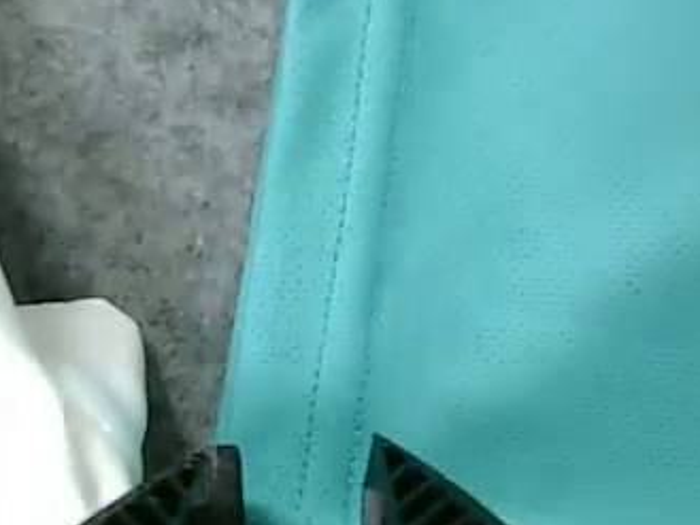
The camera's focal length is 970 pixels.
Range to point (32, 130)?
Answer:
15.3 centimeters
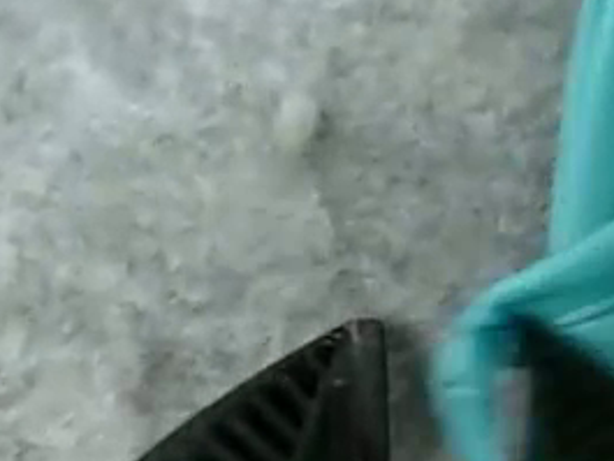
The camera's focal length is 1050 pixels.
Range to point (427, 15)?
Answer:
12.4 centimeters
